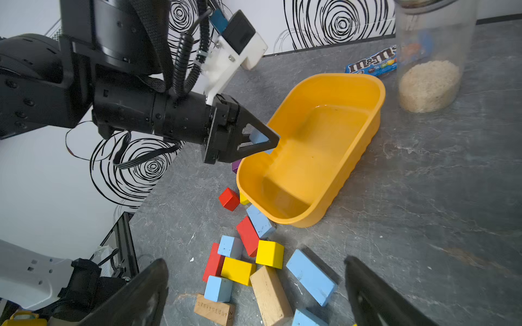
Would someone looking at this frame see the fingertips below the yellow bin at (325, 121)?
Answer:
yes
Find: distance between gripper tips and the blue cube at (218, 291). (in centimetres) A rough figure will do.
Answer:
23 centimetres
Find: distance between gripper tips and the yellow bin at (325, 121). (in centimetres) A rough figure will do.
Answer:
31 centimetres
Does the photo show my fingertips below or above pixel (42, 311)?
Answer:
above
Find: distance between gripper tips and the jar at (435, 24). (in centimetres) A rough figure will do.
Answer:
26 centimetres
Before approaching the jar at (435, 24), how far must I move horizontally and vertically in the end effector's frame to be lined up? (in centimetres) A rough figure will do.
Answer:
right 18 centimetres / up 12 centimetres
